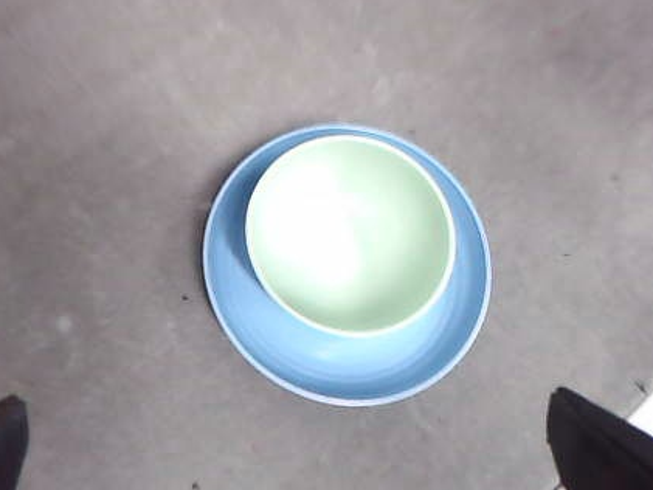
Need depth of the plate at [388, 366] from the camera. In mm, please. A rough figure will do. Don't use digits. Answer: Four hundred seventy-seven millimetres.
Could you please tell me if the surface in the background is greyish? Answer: Yes, it is greyish.
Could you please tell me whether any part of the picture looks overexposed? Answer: Yes, there is a bright, washed-out patch inside the pale green bowl.
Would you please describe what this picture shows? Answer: A pale green bowl sits inside a larger blue dish on a greyish surface, with dark gripper tips visible at the lower edges.
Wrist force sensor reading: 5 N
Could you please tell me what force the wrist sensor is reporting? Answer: The wrist force sensor is reporting 5 N.
